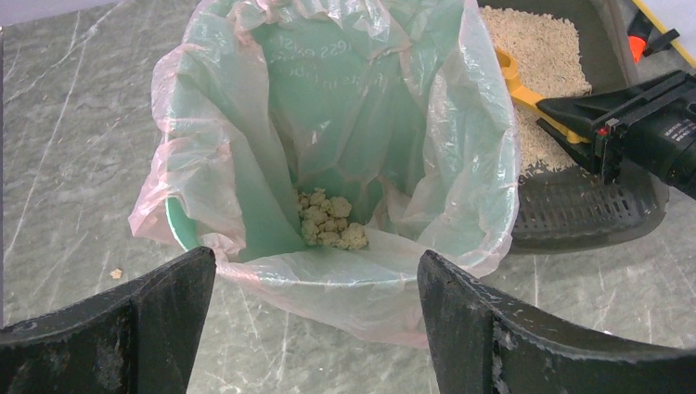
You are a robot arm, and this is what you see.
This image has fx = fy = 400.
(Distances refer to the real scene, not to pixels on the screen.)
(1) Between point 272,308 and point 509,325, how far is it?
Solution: The distance is about 413 millimeters.
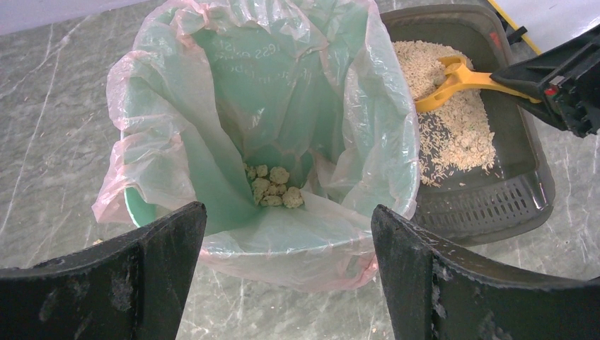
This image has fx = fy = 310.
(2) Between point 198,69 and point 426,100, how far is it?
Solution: The distance is about 307 millimeters.
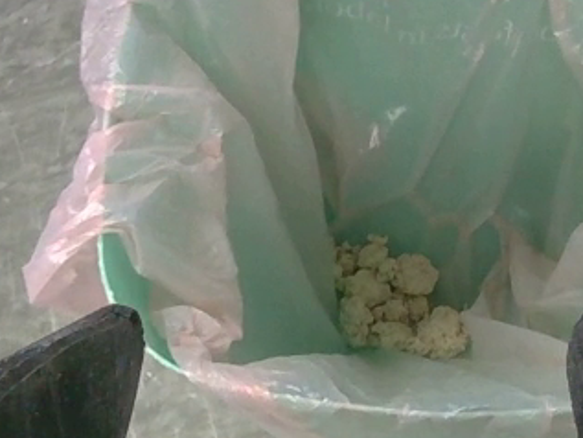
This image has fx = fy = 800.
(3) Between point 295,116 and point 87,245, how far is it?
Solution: The distance is about 129 millimeters.
